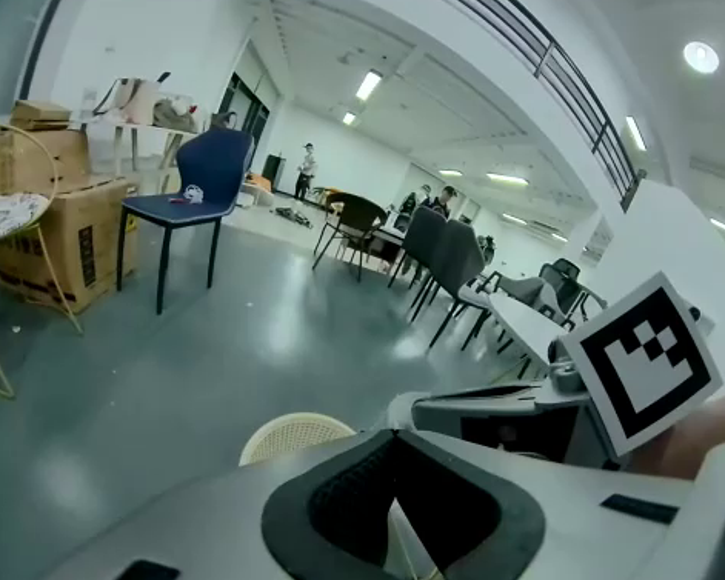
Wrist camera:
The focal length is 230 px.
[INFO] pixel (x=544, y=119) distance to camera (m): 2.03
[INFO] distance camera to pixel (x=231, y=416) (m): 0.68
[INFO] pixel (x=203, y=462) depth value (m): 0.51
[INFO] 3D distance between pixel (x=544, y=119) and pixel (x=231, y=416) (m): 3.86
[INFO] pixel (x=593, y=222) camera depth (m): 2.80
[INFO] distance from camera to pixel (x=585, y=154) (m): 2.25
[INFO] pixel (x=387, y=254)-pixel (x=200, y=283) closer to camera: pixel (x=200, y=283)
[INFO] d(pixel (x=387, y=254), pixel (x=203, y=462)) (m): 2.65
